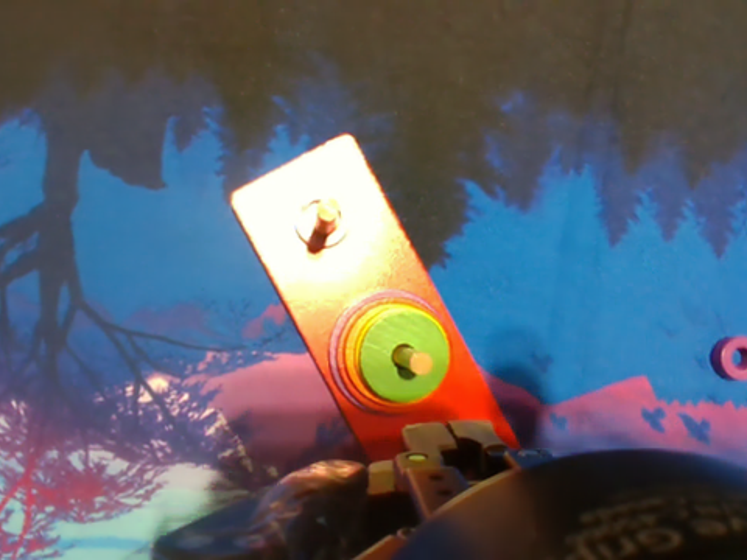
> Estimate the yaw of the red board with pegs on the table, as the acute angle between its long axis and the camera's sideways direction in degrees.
62 deg
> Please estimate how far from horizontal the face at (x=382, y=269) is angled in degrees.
6 deg
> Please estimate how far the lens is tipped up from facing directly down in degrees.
8 deg
